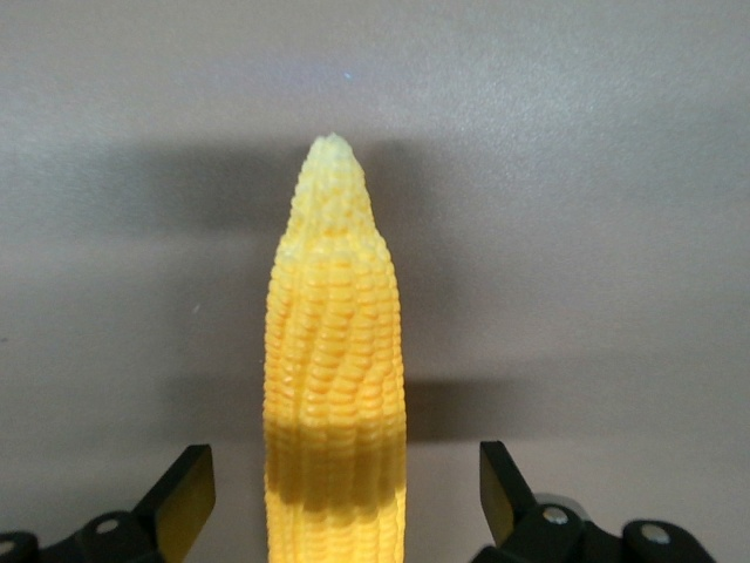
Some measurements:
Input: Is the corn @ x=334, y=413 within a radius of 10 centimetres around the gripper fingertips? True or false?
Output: true
